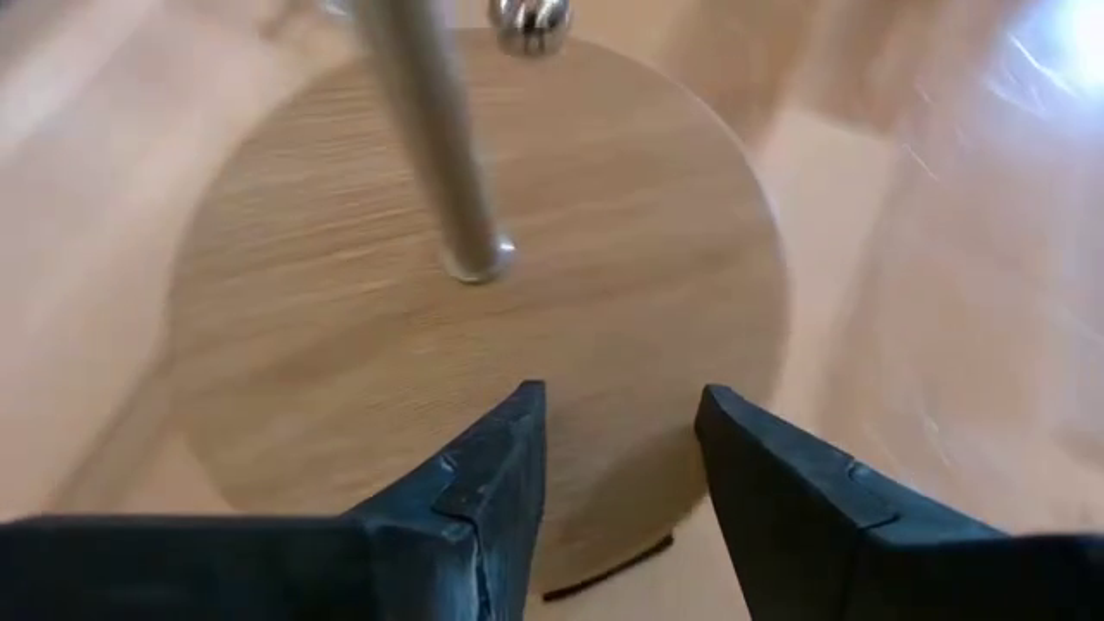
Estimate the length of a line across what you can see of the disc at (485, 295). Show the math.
Real size ≈ 13.6 cm
Opposite edges: (196, 217), (775, 374)
Apparent size = √((775 − 196)² + (374 − 217)²) = 600 px
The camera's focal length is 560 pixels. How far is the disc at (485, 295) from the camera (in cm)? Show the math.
Distance from the camera = focal length × real size ÷ apparent size = 560 × 13.6 ÷ 600 = 12.7 cm
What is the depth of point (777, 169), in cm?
15.3
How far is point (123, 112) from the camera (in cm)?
16.3
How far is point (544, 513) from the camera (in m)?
0.106
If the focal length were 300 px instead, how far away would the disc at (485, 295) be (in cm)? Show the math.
Distance from the camera = focal length × real size ÷ apparent size = 300 × 13.6 ÷ 600 = 6.8 cm
